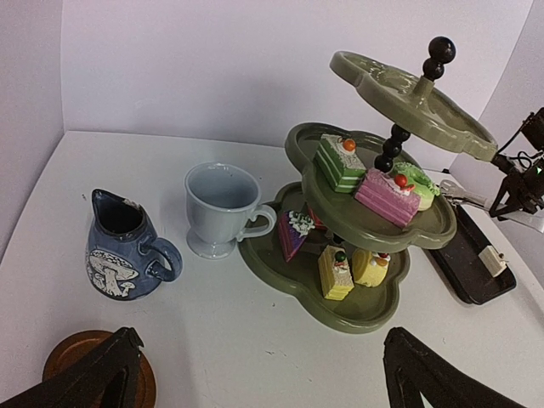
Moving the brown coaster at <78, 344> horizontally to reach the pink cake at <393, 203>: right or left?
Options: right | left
right
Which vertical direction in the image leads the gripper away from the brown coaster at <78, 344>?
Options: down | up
up
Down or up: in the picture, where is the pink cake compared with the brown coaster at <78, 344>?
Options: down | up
up
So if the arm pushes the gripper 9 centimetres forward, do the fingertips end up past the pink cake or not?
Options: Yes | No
No
